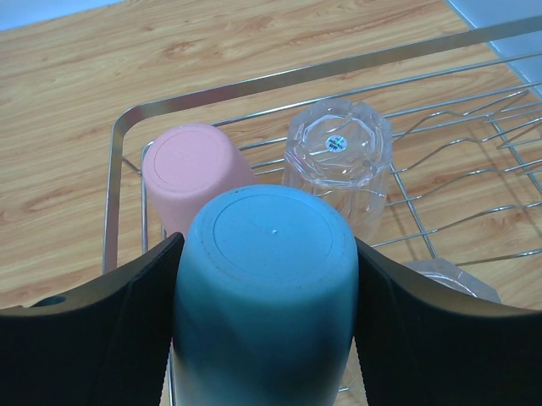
Input: The blue cup at (266, 293) vs. the silver dish rack at (506, 113) — which is nearer the gripper?
Output: the blue cup
Input: Is the arm lined up on the pink cup at (192, 164), give or take 2 centimetres? Write 1 for yes and 0 for no.
Output: 0
Input: What distance separates the pink cup at (192, 164) from the camera? Roughly is fine. Spell it out.
Output: eighteen centimetres
